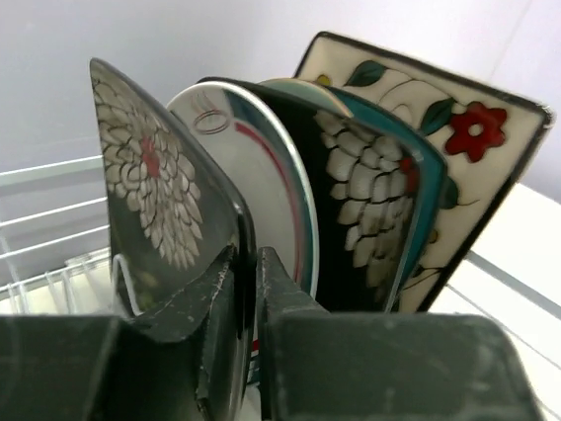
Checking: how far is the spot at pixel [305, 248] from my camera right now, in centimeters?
Somewhere near 19.8cm.
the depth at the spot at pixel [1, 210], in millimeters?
Estimated at 291mm.
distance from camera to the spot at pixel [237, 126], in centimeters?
Around 23.1cm.
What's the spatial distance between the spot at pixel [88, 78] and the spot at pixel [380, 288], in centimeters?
Close to 25.6cm.
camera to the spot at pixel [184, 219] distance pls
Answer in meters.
About 0.177m.
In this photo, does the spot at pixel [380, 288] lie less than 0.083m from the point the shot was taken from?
no
